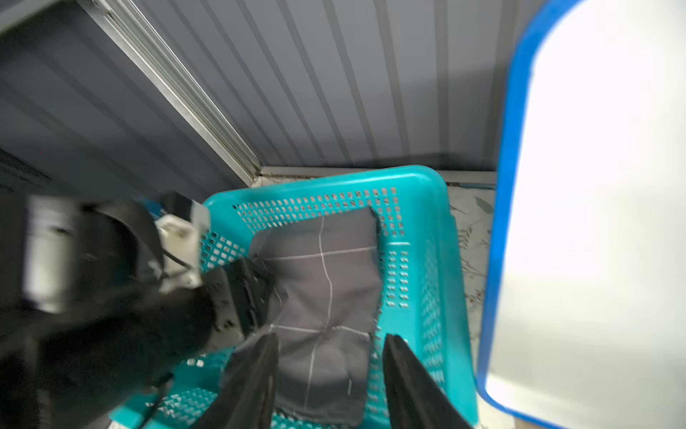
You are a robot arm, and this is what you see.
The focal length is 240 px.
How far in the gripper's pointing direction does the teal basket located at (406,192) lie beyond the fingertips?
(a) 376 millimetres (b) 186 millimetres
b
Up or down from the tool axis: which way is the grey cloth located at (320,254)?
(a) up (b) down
b
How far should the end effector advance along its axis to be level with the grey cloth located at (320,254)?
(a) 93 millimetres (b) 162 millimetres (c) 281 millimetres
b
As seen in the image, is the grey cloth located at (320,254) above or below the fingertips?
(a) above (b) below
a
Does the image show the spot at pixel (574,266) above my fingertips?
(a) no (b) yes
b
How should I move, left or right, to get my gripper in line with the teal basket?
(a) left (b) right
b
